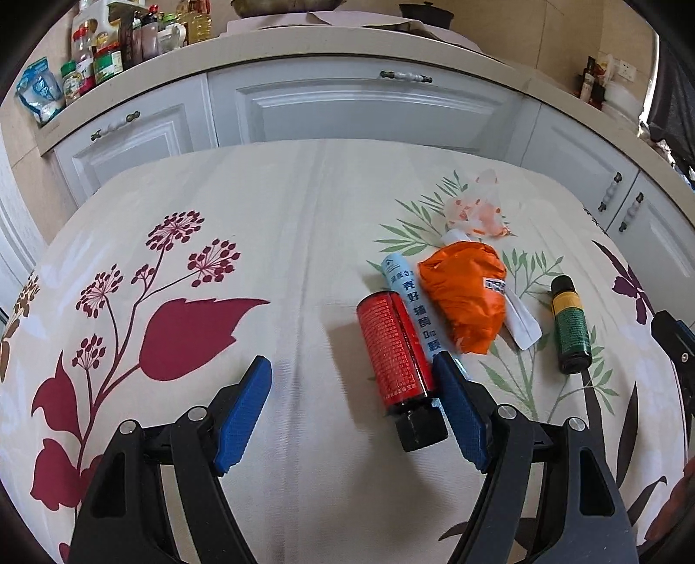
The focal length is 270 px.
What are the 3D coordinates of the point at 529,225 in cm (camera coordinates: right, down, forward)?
(17.4, -6.5, 21.4)

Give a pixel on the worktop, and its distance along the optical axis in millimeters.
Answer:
[282, 225], 187 millimeters

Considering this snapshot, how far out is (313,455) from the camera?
97 mm

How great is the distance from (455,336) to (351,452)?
0.071m

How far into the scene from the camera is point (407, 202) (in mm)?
215

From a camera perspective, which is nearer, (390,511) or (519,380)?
(390,511)

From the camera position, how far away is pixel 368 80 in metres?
0.416

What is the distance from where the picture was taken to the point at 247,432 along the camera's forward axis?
3.24 inches

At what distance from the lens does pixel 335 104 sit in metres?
0.442

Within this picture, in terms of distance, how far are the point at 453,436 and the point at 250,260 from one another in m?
0.154

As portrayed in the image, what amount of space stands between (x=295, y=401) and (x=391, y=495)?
0.060 m

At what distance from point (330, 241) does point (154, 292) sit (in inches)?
5.03

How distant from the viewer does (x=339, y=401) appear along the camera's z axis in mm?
113

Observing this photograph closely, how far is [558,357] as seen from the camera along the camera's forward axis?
4.96 inches

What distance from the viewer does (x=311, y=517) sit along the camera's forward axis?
0.258 feet

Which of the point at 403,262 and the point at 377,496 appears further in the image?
the point at 403,262

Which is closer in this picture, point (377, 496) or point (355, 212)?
point (377, 496)

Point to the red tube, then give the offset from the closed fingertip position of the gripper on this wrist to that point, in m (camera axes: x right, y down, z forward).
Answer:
[392, 354], offset (0.017, -0.009, -0.022)

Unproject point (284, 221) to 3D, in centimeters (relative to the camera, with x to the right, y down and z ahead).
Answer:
(-5.0, -5.3, 19.1)
